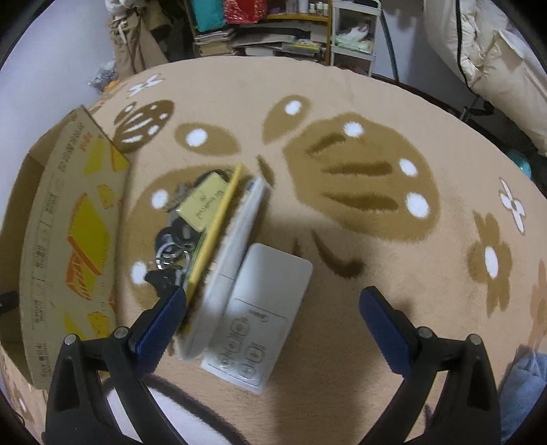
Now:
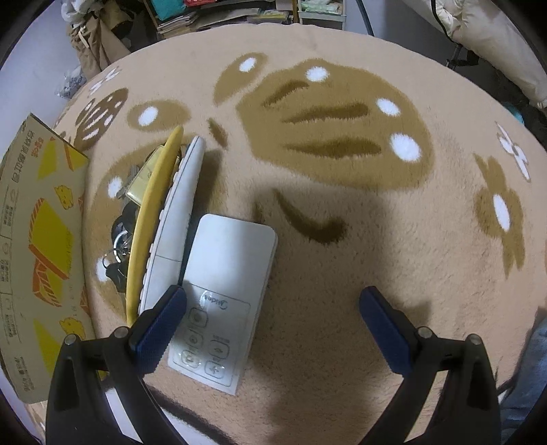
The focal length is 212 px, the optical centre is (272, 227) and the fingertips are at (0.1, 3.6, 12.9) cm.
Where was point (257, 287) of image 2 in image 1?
[294, 306]
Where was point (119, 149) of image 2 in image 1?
[165, 162]
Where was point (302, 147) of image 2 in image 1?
[336, 197]
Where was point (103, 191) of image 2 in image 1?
[146, 200]
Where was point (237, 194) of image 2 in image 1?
[280, 229]
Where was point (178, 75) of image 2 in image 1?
[227, 103]
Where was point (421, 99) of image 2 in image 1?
[436, 161]
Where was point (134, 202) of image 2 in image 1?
[183, 218]
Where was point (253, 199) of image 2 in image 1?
[294, 236]
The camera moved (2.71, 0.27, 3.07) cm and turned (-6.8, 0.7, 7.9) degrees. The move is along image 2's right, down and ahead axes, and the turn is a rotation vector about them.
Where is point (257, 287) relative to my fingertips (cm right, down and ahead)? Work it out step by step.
Same point in image 1: (294, 306)
Lens distortion: small
With the camera's turn undone = (294, 306) rotated by (6.8, -0.7, -7.9) degrees = (299, 275)
Parallax in x = 299 - 257 = 42 px
Pixels from centre = 299 - 272 = 27 px
Depth = (focal length · move right - pixels from centre · move ahead) / parallax = (212 · 2.71 - 27 · 3.07) / 42 = (574.52 - 82.89) / 42 = 491.63 / 42 = 11.7 cm
Right of the camera = (x - centre x) · depth / focal length = (257 - 272) · 11.7 / 212 = -0.8 cm
Down from the camera = (y - centre y) · depth / focal length = (287 - 227) · 11.7 / 212 = 3.3 cm
Offset = (right, down, depth) - fingertips = (-0.8, 3.3, 11.7) - (0.1, 3.6, 12.9) = (-0.9, -0.3, -1.2) cm
Would closing now pinch that exact spot? yes
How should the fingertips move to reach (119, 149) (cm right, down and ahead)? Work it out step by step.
Same point in image 1: (165, 162)
Lens distortion: too large to triangulate
Estimated depth ≈ 16.4 cm
Right of the camera ≈ -15.7 cm
Down from the camera ≈ -8.0 cm
Offset = (right, down, depth) - fingertips = (-15.7, -8.0, 16.4) - (0.1, 3.6, 12.9) = (-15.8, -11.6, 3.5) cm
Would closing now pinch that exact spot? no
